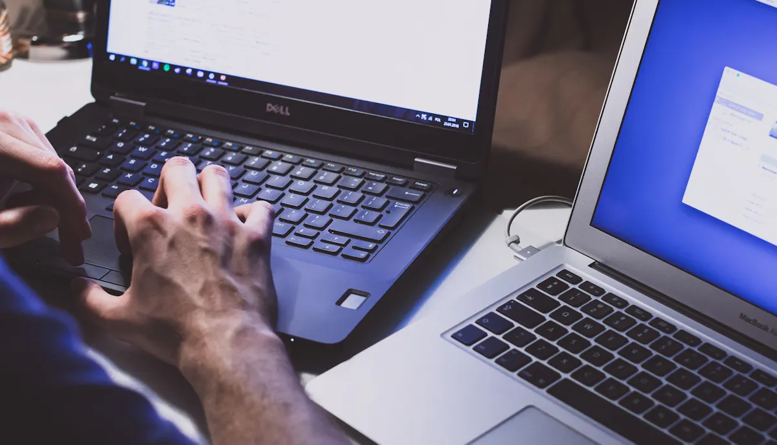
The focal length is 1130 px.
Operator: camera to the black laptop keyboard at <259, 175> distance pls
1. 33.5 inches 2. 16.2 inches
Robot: 1. 33.5 inches
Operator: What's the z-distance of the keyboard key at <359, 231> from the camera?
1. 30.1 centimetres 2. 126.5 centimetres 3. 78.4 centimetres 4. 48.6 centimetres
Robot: 3. 78.4 centimetres
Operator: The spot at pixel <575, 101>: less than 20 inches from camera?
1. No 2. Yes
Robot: 1. No
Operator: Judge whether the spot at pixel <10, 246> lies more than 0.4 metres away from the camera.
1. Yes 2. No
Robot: 1. Yes
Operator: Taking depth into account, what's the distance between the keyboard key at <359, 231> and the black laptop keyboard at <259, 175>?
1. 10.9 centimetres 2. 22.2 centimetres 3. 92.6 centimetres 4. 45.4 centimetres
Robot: 1. 10.9 centimetres
